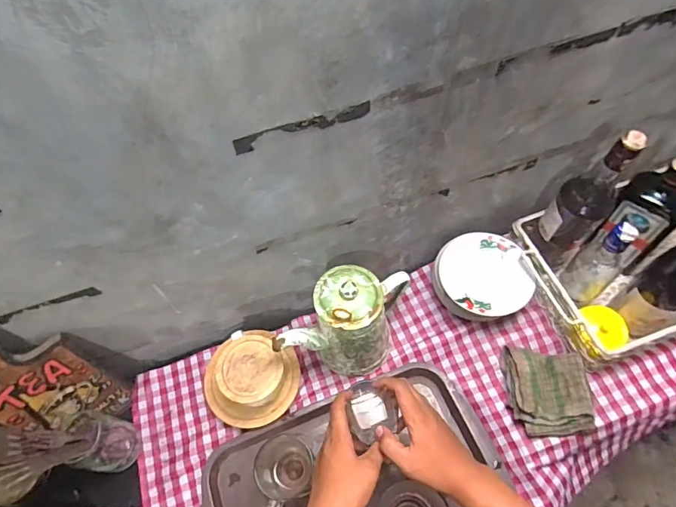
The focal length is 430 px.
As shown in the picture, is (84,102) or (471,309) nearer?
(84,102)

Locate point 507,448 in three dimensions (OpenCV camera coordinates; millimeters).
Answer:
(257, 296, 657)

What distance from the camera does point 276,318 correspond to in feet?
2.588

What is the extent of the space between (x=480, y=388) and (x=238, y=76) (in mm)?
584

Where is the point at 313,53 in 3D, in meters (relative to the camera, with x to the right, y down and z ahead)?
(-0.022, -0.178, 0.384)

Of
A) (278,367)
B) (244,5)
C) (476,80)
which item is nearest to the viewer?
(244,5)

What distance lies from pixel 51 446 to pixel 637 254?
0.925 meters

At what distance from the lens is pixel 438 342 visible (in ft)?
2.434

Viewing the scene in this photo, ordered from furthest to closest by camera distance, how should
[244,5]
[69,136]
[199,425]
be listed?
[199,425]
[69,136]
[244,5]

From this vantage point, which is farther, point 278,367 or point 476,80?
point 278,367

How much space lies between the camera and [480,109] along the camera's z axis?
1.699 feet

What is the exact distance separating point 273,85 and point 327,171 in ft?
0.469

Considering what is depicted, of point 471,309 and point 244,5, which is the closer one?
point 244,5

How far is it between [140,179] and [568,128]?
567mm

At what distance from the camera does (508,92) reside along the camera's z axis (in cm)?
51.2

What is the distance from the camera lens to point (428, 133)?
1.727ft

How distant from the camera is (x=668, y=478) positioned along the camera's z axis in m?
1.292

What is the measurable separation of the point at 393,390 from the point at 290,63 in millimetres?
382

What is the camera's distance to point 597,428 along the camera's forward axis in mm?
649

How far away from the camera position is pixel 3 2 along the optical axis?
10.99 inches

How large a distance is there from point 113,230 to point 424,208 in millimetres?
430

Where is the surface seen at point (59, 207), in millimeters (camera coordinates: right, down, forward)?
(-276, -45, 425)

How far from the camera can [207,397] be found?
0.710 m
